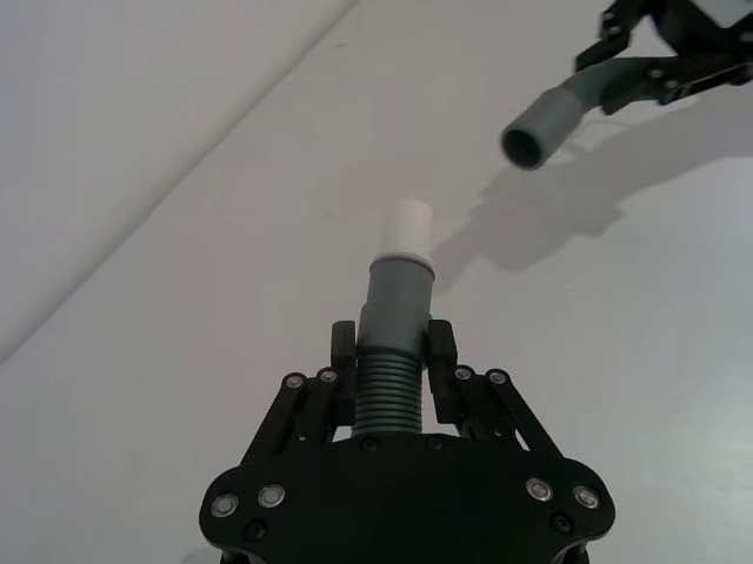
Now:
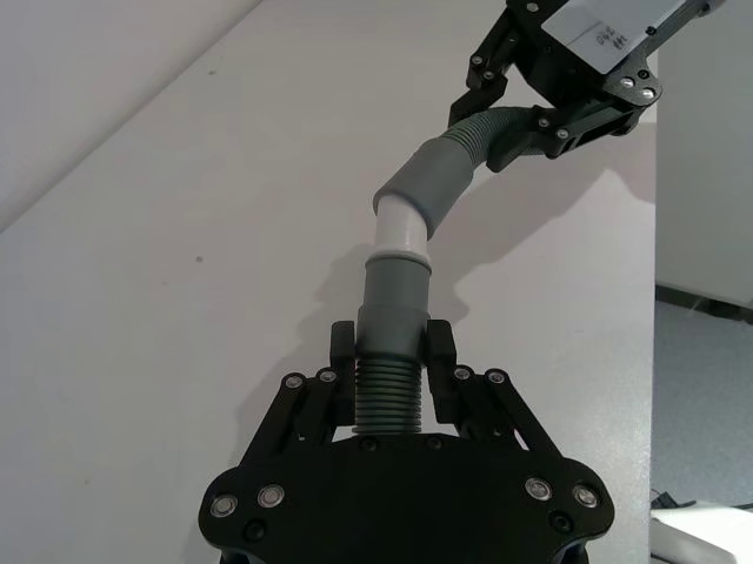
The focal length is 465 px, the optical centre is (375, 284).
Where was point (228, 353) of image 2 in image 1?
hidden
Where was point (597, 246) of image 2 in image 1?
out of view
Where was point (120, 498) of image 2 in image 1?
hidden
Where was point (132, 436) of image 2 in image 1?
[300, 354]
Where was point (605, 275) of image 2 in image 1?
out of view
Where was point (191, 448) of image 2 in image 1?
hidden
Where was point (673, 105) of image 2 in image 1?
out of view
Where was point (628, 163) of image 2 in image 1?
out of view
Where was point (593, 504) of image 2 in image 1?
on the gripper
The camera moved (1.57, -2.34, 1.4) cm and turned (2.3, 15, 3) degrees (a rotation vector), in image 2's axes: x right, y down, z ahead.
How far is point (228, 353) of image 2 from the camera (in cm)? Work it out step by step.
Match in image 1: hidden, so can't triangulate
Estimated depth ≈ 29.5 cm
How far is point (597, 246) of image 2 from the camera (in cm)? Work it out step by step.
Match in image 1: out of view, so can't triangulate
Estimated depth ≈ 35.8 cm
